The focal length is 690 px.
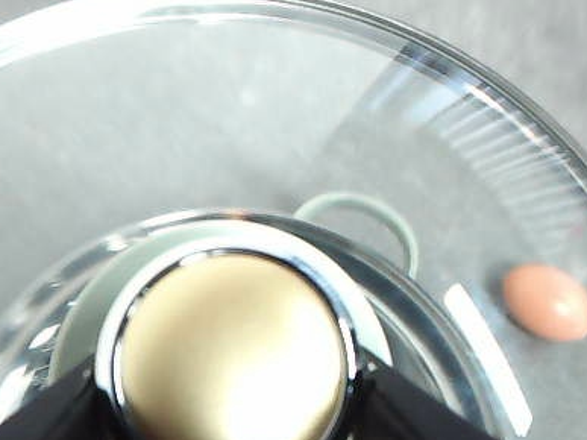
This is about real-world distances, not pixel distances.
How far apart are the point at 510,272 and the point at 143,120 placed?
1.019ft

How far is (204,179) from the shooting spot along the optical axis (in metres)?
0.52

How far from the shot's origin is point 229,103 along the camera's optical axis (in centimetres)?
60.3

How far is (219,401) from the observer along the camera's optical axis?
10.0 centimetres

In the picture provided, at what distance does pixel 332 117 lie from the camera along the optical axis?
2.023 feet

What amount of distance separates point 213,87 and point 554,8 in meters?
0.32

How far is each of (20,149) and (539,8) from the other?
19.01 inches

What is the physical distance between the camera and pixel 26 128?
56.8 cm

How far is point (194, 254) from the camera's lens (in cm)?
11.1

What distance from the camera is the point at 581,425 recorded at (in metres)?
0.46

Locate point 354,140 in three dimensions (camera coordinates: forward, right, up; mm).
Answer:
(599, 52, 68)

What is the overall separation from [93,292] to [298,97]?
0.51 m

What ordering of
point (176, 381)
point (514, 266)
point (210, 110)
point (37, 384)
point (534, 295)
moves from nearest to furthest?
point (176, 381), point (37, 384), point (534, 295), point (514, 266), point (210, 110)

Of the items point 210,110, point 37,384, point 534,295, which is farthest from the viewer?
point 210,110

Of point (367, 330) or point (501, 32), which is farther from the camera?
point (501, 32)

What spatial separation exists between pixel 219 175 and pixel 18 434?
1.450 feet

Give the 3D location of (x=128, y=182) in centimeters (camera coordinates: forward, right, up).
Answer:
(51.3, -12.5, 2.8)

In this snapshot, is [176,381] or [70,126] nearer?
[176,381]

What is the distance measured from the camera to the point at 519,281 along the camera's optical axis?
1.549ft

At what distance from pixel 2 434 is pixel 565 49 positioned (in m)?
0.64

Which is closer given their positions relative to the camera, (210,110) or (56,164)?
(56,164)

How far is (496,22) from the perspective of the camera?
65.3 cm

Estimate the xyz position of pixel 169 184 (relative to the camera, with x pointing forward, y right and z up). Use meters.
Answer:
(0.514, -0.094, 0.027)
